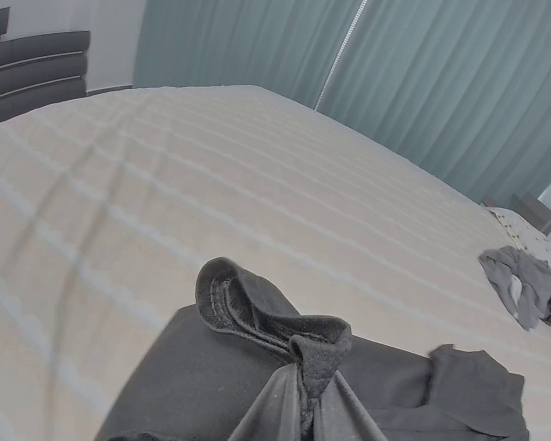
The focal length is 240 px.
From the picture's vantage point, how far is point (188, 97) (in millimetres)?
703

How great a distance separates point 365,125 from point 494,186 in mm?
1007

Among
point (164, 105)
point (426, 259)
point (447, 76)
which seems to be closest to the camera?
point (426, 259)

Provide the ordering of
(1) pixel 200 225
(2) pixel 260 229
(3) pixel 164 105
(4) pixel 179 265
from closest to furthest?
(4) pixel 179 265, (1) pixel 200 225, (2) pixel 260 229, (3) pixel 164 105

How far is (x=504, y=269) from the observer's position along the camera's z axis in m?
0.42

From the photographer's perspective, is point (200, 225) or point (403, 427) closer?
point (403, 427)

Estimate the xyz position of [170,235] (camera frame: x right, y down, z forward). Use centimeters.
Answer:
(-11.7, 1.5, 25.8)

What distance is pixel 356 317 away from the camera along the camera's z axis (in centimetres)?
24.2

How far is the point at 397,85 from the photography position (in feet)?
4.08

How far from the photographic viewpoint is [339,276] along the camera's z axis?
0.945ft

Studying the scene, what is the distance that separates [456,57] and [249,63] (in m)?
1.31

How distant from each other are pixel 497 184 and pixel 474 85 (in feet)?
2.28

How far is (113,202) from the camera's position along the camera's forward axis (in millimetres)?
267

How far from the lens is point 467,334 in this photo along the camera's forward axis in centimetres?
26.5

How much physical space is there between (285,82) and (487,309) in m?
1.63

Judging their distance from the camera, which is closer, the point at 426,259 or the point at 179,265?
the point at 179,265

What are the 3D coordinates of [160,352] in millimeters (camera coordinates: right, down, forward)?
(-88, 95, 155)

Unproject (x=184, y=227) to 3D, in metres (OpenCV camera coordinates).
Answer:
(-0.106, 0.007, 0.274)

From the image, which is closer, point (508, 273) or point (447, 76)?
point (508, 273)

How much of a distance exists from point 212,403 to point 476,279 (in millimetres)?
555

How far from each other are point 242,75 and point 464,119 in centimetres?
149.2

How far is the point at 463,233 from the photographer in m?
0.59

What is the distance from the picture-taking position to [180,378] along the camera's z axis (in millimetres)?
133
